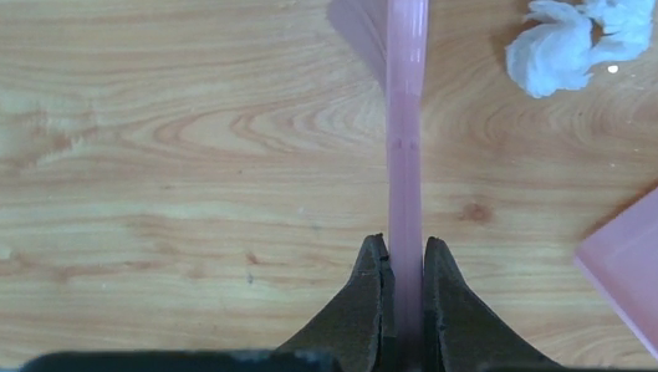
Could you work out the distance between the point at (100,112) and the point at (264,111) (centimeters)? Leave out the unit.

8.8

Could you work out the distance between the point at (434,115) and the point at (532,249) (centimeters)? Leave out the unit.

9.3

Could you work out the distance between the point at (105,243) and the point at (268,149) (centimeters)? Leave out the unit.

12.2

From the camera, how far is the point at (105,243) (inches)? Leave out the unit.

13.3

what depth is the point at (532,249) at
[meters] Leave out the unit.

0.280

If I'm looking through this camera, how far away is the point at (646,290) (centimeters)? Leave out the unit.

26.7

